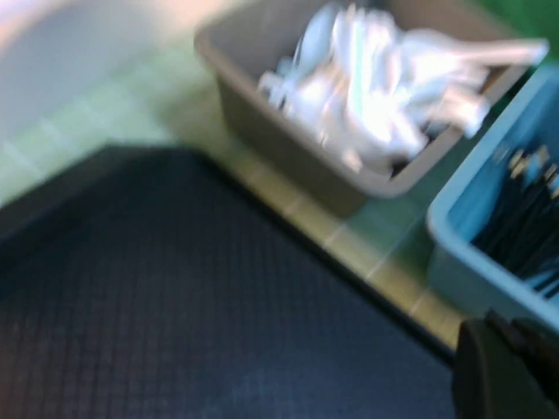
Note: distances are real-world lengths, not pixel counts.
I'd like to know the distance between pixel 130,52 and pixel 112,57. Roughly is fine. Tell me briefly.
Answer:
Looks like 2 centimeters.
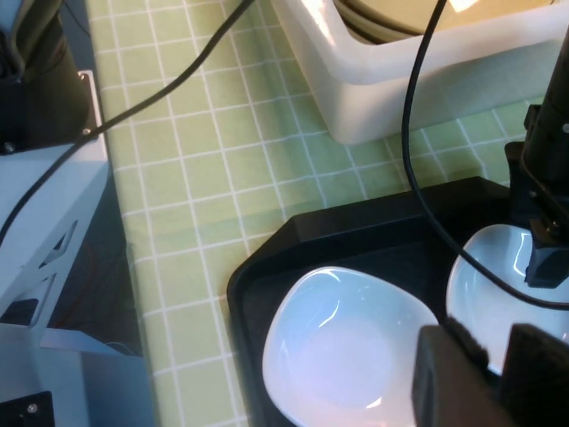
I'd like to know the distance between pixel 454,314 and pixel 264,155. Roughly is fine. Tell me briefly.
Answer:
Looks like 21 centimeters.
